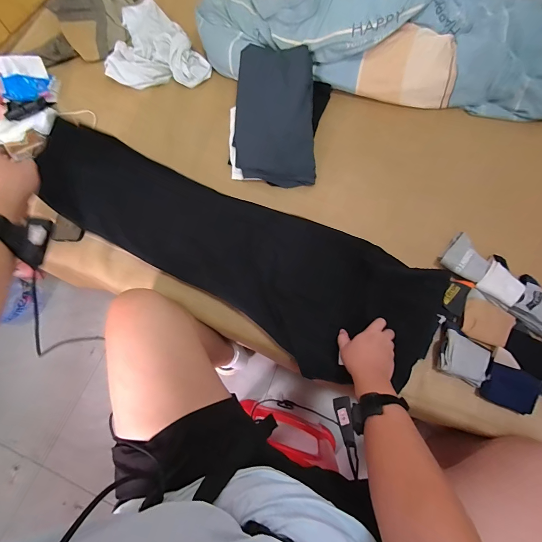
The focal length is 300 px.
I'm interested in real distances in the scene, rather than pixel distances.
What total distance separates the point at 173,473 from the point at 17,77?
3.490 ft

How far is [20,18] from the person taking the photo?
0.936 m

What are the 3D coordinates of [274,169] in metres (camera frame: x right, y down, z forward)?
(0.009, -0.257, 0.756)

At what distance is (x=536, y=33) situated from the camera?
0.750 metres

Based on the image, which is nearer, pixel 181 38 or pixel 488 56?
pixel 488 56

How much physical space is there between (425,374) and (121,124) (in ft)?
3.261

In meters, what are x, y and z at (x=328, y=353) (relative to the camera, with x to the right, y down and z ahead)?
(0.118, 0.170, 0.614)

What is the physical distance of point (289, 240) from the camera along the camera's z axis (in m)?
0.673

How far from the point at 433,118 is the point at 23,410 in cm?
154.2

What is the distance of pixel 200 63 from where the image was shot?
0.887m

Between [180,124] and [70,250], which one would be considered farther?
[180,124]

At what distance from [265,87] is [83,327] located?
3.287 ft

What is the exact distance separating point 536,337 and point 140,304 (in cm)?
78.5

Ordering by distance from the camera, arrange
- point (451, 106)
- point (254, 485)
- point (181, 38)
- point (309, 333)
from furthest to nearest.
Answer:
point (181, 38) → point (451, 106) → point (309, 333) → point (254, 485)

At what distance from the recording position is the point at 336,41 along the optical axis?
74.8 cm

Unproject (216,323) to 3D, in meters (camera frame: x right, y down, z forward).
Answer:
(-0.118, 0.114, 0.652)

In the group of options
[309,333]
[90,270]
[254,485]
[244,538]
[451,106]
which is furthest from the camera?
[451,106]

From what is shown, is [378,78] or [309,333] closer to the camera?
[309,333]

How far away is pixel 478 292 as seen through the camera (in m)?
0.613

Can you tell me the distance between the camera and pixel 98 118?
853mm

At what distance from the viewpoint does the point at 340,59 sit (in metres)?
0.778

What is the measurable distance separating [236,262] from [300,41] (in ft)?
1.991

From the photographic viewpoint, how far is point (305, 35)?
29.92 inches
